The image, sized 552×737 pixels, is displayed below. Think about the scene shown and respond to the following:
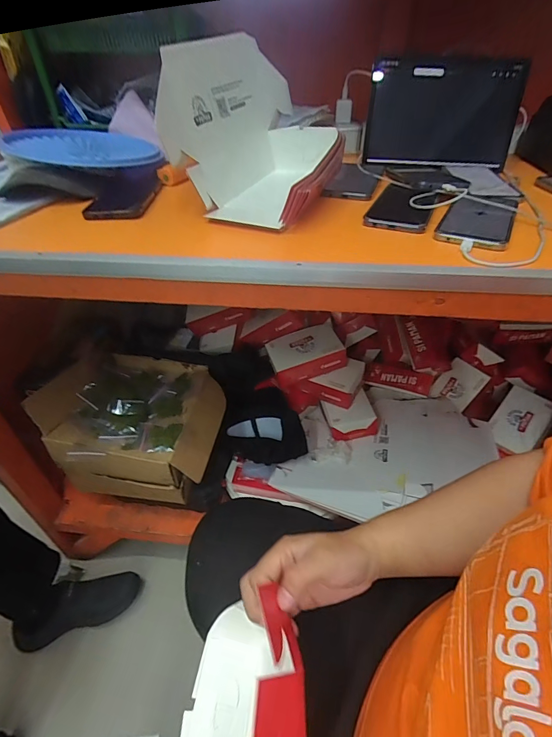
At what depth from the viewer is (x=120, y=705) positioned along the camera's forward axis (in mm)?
818

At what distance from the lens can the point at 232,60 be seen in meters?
0.491

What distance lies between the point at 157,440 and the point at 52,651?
555mm

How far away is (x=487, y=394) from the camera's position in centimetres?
109.2

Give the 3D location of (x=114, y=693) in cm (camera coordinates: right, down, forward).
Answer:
(-35.6, 71.8, 82.5)

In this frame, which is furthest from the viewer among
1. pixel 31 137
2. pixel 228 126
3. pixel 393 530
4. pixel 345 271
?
pixel 31 137

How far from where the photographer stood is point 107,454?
684mm

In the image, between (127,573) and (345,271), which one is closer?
(345,271)

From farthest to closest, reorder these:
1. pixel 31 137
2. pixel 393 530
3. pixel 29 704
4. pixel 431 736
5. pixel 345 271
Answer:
pixel 29 704
pixel 31 137
pixel 345 271
pixel 393 530
pixel 431 736

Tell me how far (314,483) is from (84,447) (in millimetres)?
477

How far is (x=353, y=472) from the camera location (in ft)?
2.777

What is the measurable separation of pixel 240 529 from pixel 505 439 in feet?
2.546

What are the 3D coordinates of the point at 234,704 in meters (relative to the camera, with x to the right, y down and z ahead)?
(-0.043, 0.346, 0.385)

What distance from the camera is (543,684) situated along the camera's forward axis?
6.23 inches

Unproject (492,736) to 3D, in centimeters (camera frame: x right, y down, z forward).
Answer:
(9.1, 15.5, 15.7)

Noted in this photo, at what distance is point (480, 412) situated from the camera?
1.083 m

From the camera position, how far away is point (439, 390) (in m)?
1.063

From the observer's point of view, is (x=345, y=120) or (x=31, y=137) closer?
(x=31, y=137)

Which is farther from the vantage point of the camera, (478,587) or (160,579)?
(160,579)

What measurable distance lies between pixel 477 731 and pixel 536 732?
0.101 feet

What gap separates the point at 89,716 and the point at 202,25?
4.527ft

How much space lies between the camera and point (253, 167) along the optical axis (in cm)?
60.4

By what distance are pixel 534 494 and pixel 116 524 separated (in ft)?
2.724
